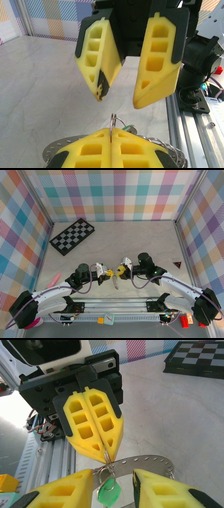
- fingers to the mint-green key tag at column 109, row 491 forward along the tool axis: 1.0 cm.
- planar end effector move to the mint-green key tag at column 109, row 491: Left by 0.3 cm, down by 2.8 cm.
